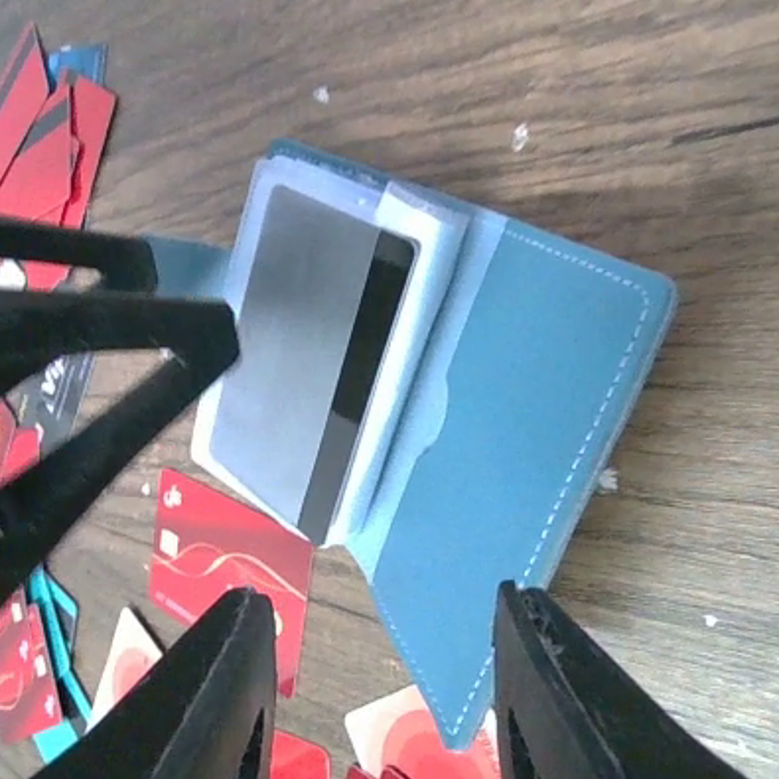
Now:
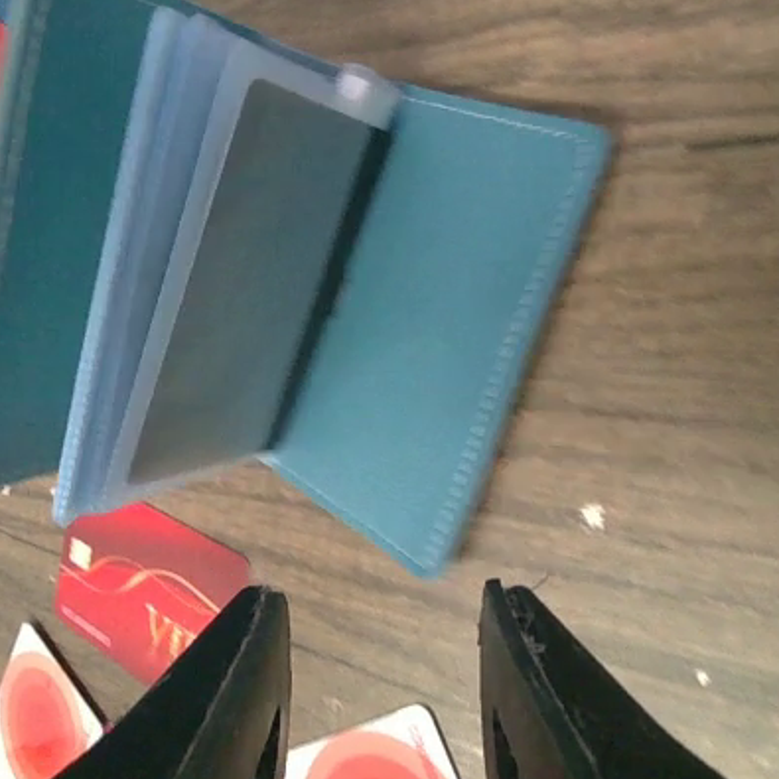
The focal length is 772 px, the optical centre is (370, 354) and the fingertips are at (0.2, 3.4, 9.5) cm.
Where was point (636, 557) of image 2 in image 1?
[646, 513]
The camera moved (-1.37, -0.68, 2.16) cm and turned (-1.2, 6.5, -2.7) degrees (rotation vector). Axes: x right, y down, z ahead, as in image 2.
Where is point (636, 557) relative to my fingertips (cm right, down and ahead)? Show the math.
Match in image 1: (646, 513)
Lens distortion: small
Without the rotation = (646, 513) rotated by (1.2, -6.5, 2.7) degrees = (543, 502)
Disparity in x = 543 - 636 = -93 px
Pixels from centre = 543 - 370 = 173 px
Depth = (focal length * move right - pixels from centre * move ahead) / disparity = (772 * (-1.37) - 173 * 2.16) / (-93) = (-1057.64 - 373.68) / (-93) = -1431.32 / (-93) = 15.4 cm
Right of the camera = (x - centre x) * depth / focal length = (636 - 370) * 15.4 / 772 = 5.3 cm
Down from the camera = (y - centre y) * depth / focal length = (557 - 354) * 15.4 / 772 = 4.0 cm
Offset = (right, down, depth) - fingertips = (5.3, 4.0, 15.4) - (0.2, 3.4, 9.5) = (5.1, 0.6, 5.9) cm
Between the fingers? no
